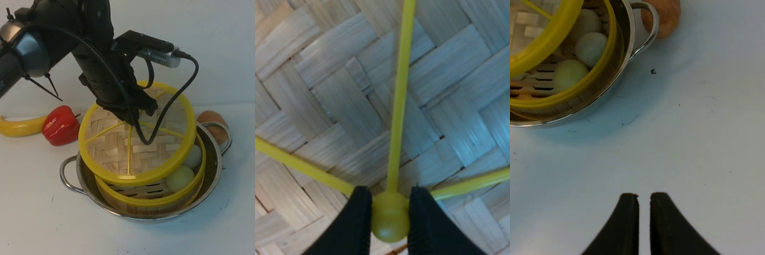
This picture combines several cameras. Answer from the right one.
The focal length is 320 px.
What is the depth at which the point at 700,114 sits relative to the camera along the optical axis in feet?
1.484

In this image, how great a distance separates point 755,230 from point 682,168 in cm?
11.3

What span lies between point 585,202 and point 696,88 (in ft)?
0.738

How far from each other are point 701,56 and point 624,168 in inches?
8.18

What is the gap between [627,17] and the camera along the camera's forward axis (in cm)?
44.9

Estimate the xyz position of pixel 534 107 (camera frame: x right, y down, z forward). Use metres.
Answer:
(-0.132, -0.025, 0.407)

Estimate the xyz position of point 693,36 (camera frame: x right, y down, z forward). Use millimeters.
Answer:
(88, -143, 508)

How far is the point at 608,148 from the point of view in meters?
0.451

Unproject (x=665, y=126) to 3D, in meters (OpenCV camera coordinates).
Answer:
(0.040, -0.002, 0.452)

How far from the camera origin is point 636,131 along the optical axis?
455mm

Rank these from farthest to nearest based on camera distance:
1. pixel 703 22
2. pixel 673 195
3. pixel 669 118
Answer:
pixel 703 22 → pixel 669 118 → pixel 673 195

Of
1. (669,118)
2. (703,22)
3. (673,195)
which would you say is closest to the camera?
(673,195)

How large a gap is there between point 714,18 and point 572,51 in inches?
9.40

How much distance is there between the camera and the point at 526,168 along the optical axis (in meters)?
0.456

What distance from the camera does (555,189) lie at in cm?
43.7

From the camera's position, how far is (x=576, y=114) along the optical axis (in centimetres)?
40.0

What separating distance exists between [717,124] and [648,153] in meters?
0.103

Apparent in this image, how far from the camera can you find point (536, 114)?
43.0 cm

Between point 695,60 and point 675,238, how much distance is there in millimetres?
433

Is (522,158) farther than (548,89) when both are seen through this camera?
Yes

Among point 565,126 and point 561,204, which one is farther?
point 565,126

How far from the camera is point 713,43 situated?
497 mm

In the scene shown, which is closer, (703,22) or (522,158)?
(522,158)
